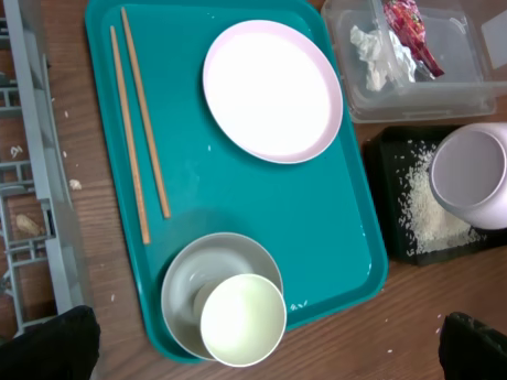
how far do the fingers have to go forward to get to the small white cup at x=239, y=302
Tell me briefly.
=> 16.6 centimeters along the approach axis.
how far do the fingers have to go forward to get to the large white plate at x=271, y=82
Tell me briefly.
=> 40.3 centimeters along the approach axis.
how far do the fingers have to go forward to get to the wooden chopstick at x=127, y=28
Tell me briefly.
=> 36.4 centimeters along the approach axis.
how far do the fingers have to go forward to get to the teal tray at x=298, y=207
Tell me briefly.
=> 32.3 centimeters along the approach axis.
What move in the plane perpendicular to the gripper's axis makes the tool tip face the wooden chopstick at x=127, y=28 head-on? Answer in a sentence.
=> 15.9 centimeters to the left and 6.9 centimeters up should do it.
Which way to the small white cup at x=239, y=302 from the tool tip, left or right? Tell me briefly.
=> Left, no doubt.
From the wrist camera's point of view, how high or low is the large white plate at x=271, y=82 relative to the gripper's aim? Answer in a sentence.
=> Go 0.5 centimeters up.
